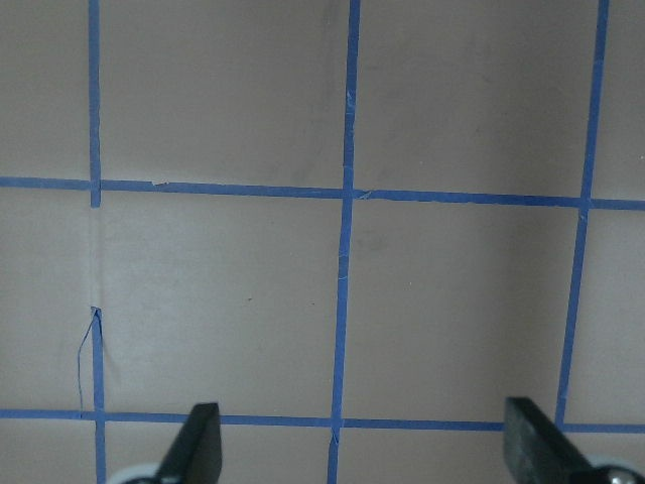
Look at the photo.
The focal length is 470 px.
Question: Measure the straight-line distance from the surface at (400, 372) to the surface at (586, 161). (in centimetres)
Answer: 28.1 centimetres

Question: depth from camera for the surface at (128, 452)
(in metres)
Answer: 0.491 metres

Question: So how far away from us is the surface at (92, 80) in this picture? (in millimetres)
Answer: 441 millimetres

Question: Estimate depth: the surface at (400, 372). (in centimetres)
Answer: 48.6 centimetres

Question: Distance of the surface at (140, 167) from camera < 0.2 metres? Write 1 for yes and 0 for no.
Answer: 0

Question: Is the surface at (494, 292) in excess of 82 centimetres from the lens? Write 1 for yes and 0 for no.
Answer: 0

